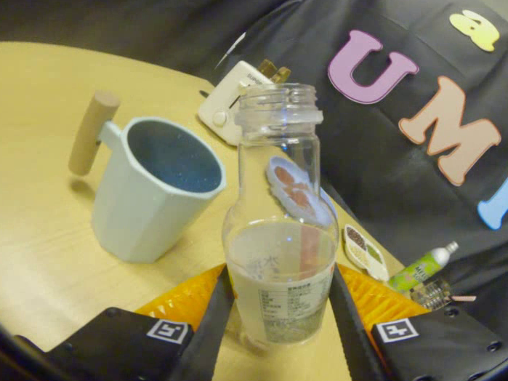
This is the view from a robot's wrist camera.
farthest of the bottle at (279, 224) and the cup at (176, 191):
The cup
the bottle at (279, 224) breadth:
5.2 centimeters
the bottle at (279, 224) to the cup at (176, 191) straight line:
7.2 centimeters
